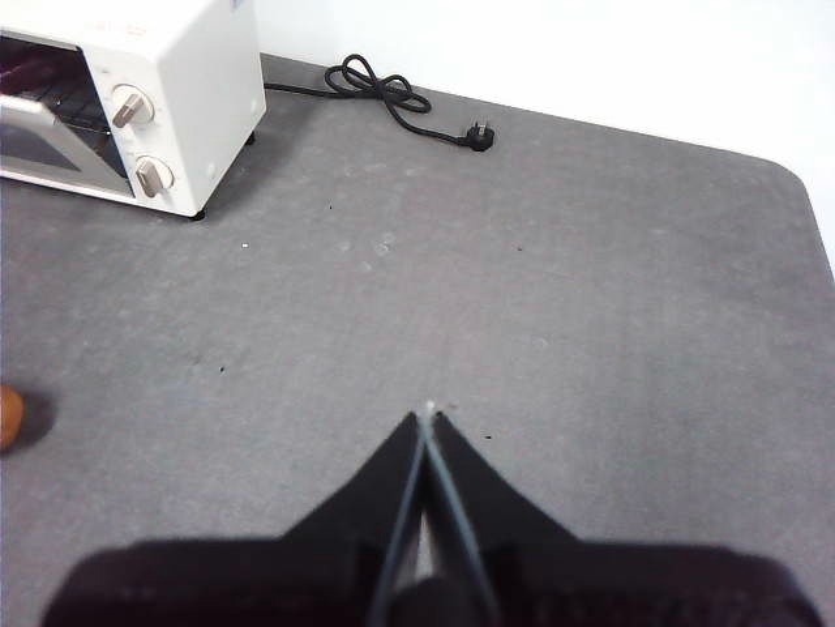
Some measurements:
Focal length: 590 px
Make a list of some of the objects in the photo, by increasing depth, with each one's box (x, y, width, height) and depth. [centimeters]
orange round object: [0, 385, 23, 66], 45.3 cm
white toaster oven: [0, 0, 265, 217], 50.9 cm
black power cord: [265, 54, 231, 98], 83.5 cm

